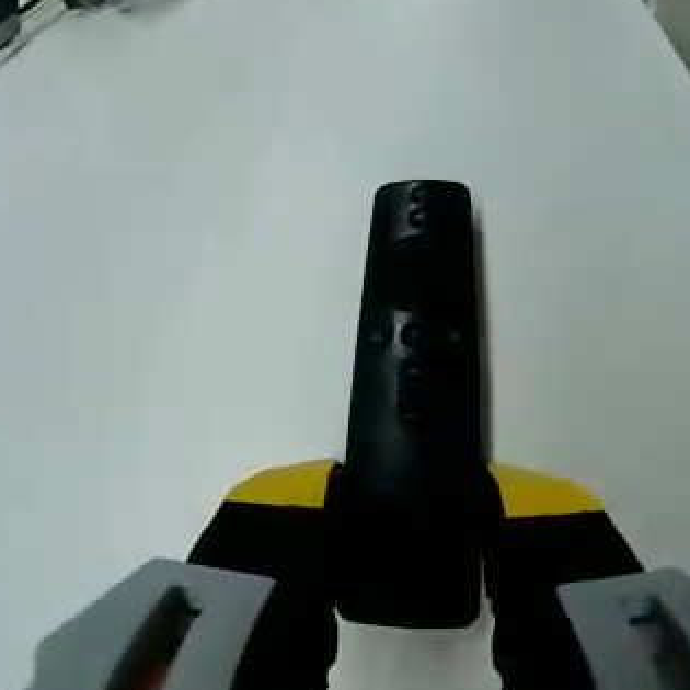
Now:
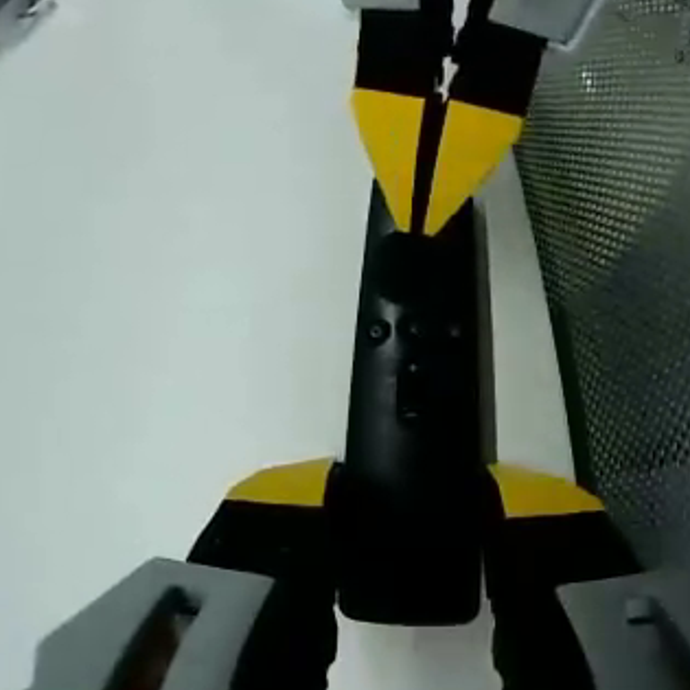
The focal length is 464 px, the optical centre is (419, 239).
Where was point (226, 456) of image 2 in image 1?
hidden
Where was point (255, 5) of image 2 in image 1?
[481, 25]
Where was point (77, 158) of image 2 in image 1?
[309, 149]
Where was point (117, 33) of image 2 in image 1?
[313, 20]
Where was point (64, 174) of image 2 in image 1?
[293, 164]
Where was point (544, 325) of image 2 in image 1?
out of view
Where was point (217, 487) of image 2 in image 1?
hidden
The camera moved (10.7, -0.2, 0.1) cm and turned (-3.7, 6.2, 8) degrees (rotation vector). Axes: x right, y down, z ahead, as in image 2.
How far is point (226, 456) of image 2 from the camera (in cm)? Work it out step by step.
Same point in image 1: hidden, so can't triangulate
Estimated depth ≈ 12.4 cm
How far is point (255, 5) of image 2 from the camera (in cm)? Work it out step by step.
Same point in image 1: (481, 25)
Lens distortion: too large to triangulate
Estimated depth ≈ 28.7 cm
